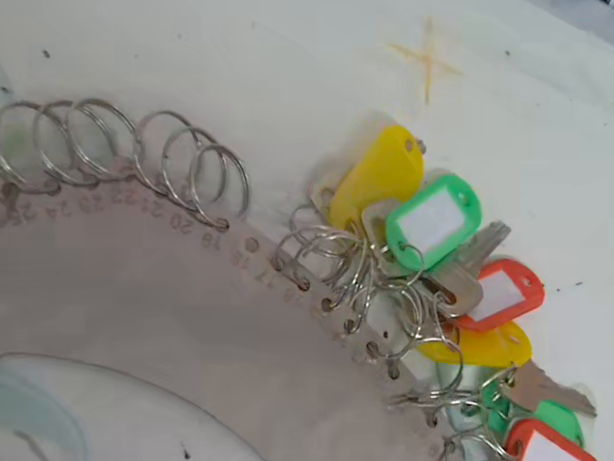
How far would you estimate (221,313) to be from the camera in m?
0.18

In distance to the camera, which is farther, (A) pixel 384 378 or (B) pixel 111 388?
(A) pixel 384 378

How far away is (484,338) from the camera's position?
7.97 inches

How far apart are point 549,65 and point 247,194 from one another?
0.513 ft

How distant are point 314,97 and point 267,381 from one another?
9.4cm

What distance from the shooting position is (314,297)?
19.3 centimetres

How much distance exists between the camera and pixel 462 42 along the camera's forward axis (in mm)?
254

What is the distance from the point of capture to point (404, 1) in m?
0.25

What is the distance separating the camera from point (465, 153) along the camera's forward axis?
23.6 centimetres

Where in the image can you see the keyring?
(162,292)

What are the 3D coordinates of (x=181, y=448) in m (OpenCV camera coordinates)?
(-0.033, 0.056, 0.164)

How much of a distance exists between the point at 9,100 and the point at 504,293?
165 mm

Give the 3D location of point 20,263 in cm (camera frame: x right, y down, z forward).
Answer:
(-7.4, 0.9, 16.6)

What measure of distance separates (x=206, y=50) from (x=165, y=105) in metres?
0.03

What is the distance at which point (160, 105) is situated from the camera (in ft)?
0.64

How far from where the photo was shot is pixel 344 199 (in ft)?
0.66
